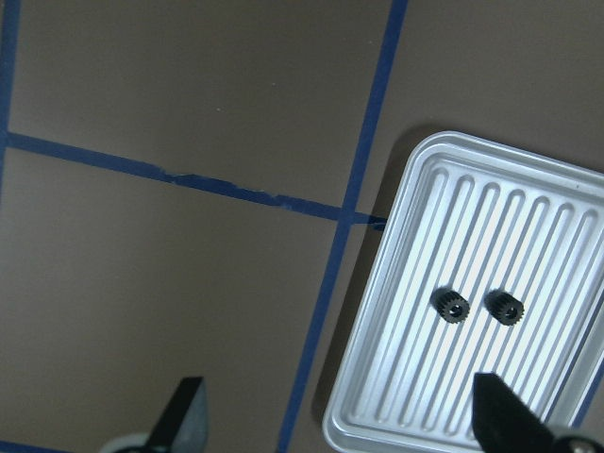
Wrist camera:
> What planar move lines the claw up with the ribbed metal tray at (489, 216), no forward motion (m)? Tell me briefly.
Jog 0.12 m right and 0.05 m up.
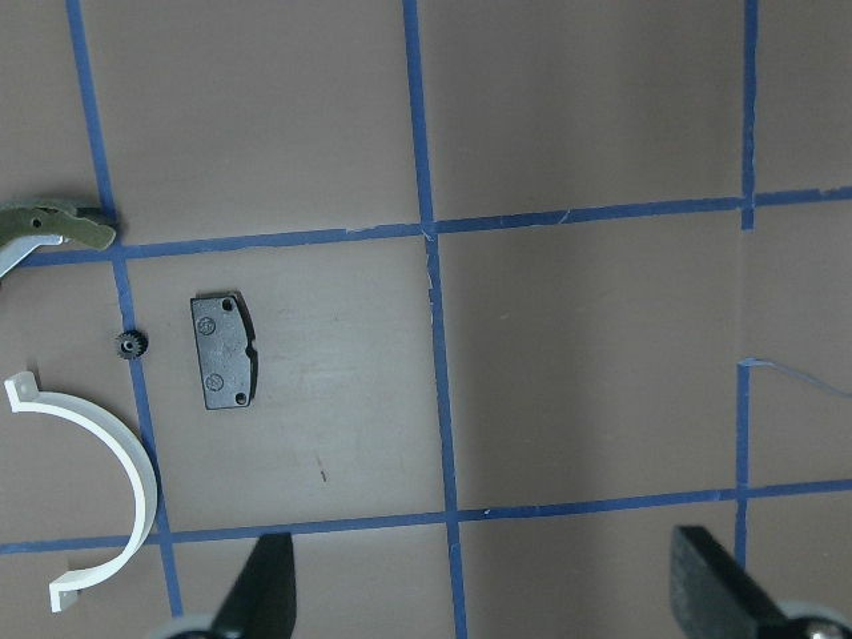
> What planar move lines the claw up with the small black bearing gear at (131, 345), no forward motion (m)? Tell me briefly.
Jog 0.25 m left and 0.00 m up.
